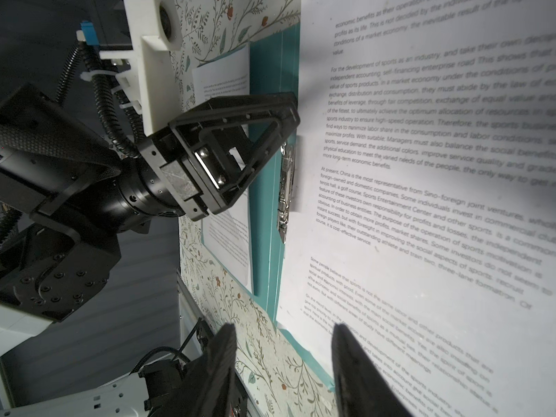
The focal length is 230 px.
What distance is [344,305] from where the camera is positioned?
20.4 cm

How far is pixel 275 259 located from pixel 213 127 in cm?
17.4

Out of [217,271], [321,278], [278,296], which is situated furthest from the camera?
[217,271]

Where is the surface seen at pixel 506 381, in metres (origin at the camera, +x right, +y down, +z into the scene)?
(0.121, 0.085, 0.122)

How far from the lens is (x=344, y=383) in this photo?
0.077 meters

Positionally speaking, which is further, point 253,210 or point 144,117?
point 253,210

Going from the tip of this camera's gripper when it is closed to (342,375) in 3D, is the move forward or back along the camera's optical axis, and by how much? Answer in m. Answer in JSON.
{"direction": "back", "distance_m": 0.017}

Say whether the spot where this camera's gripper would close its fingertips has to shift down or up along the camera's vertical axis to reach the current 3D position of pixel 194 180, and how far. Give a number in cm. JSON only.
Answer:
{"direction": "up", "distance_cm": 6.6}

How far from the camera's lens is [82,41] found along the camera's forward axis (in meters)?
0.161

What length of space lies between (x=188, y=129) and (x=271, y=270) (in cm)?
19.4

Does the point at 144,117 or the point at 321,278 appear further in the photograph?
the point at 321,278

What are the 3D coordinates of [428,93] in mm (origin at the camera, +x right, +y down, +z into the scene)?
(88, -63, 133)

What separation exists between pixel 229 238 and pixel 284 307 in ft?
0.496

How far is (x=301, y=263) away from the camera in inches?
9.46

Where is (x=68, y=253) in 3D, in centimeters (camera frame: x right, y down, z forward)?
(-16.5, 3.3, 19.0)

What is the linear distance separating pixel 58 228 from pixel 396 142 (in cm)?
25.5

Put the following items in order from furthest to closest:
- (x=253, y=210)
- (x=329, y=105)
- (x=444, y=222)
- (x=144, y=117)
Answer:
(x=253, y=210) → (x=329, y=105) → (x=144, y=117) → (x=444, y=222)

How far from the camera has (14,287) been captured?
0.184 m

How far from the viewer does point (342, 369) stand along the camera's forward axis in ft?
0.258

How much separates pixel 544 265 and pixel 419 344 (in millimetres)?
85

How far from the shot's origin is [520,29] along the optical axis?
10.1cm

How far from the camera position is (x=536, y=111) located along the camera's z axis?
101mm

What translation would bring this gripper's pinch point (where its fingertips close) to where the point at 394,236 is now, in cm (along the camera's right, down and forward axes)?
(7.9, -3.0, 6.5)

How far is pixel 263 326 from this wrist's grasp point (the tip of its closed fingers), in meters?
0.261

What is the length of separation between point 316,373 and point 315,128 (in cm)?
23.4

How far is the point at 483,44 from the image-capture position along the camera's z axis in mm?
111

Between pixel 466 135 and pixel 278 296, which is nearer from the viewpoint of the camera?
pixel 466 135
